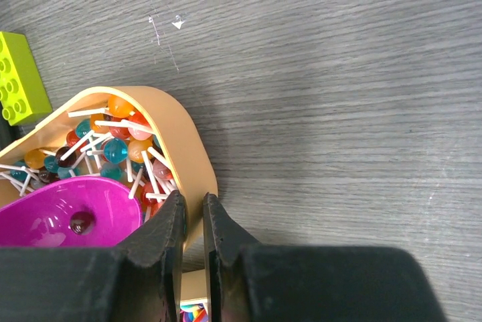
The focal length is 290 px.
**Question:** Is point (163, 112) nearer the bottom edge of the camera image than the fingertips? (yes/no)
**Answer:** No.

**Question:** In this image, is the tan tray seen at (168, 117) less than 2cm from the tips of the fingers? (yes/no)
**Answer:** No.

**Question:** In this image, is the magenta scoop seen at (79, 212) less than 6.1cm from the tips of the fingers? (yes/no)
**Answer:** No.

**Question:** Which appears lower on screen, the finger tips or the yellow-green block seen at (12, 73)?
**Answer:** The finger tips.

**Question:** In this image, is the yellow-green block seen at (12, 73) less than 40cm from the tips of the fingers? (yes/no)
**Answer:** Yes.

